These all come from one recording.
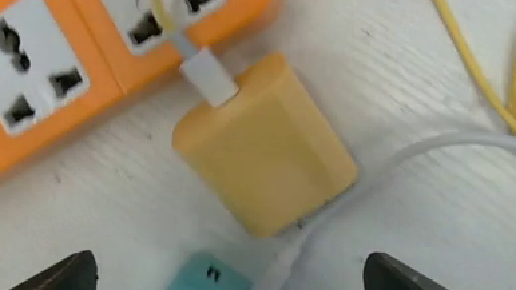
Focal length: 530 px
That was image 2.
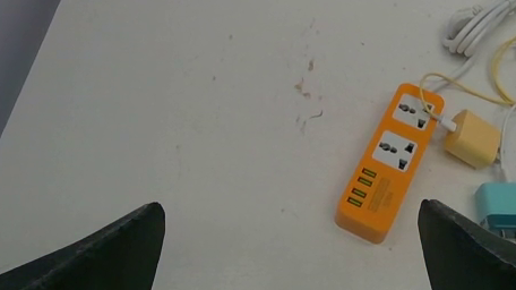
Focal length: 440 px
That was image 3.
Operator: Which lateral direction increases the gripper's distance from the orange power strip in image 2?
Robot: Right.
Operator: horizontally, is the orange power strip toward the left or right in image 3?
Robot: Right.
